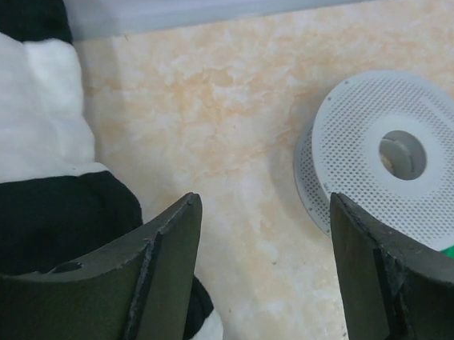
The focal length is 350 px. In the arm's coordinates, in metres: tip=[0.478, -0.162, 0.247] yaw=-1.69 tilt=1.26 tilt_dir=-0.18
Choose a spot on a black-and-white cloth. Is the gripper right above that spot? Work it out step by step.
Black-and-white cloth: at (26, 205)
Where the gripper would land: (226, 256)
Gap right in the image ≈ -0.127 m
Gap up in the image ≈ 0.010 m
Image right, in the arm's axes = (cos(yaw), sin(yaw)) = (cos(-1.69), sin(-1.69)) = (-0.119, -0.993)
Image up, in the arm's axes = (-sin(yaw), cos(yaw)) = (0.993, -0.119)
Move = gap right · image right + gap up · image up = -0.127 · (-0.119, -0.993) + 0.010 · (0.993, -0.119) = (0.025, 0.125) m
New position = tip + move = (0.478, -0.162) + (0.025, 0.125) = (0.503, -0.037) m
Distance to move = √(0.025² + 0.125²) = 0.127 m
Lined up (within 0.02 m)? 0.127 ≥ 0.02, so no
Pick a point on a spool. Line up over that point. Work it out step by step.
Spool: at (391, 149)
Where the gripper would land: (226, 256)
Gap right in the image ≈ 0.175 m
Gap up in the image ≈ 0.114 m
Image right, in the arm's axes = (cos(yaw), sin(yaw)) = (cos(-1.69), sin(-1.69)) = (-0.119, -0.993)
Image up, in the arm's axes = (-sin(yaw), cos(yaw)) = (0.993, -0.119)
Move = gap right · image right + gap up · image up = 0.175 · (-0.119, -0.993) + 0.114 · (0.993, -0.119) = (0.092, -0.187) m
New position = tip + move = (0.478, -0.162) + (0.092, -0.187) = (0.570, -0.349) m
Distance to move = √(0.092² + (-0.187)²) = 0.208 m
Already lined up (within 0.02 m)? 0.208 ≥ 0.02, so no
